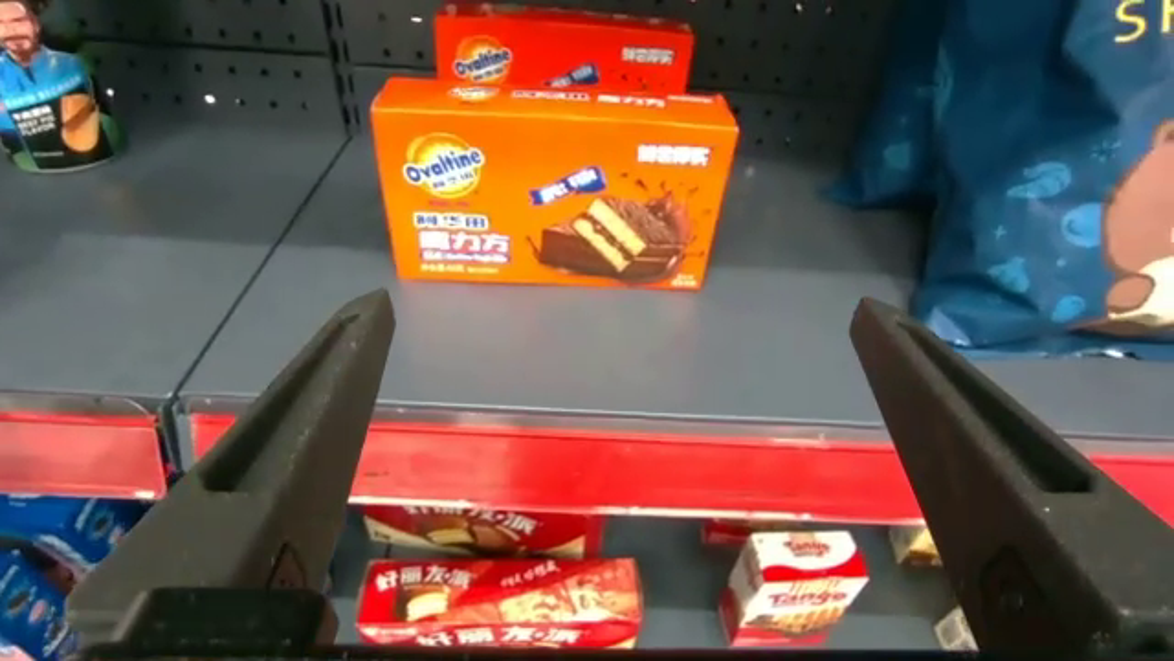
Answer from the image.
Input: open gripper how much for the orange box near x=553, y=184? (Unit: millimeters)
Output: 105 mm
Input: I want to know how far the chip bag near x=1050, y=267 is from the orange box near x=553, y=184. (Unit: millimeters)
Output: 259 mm
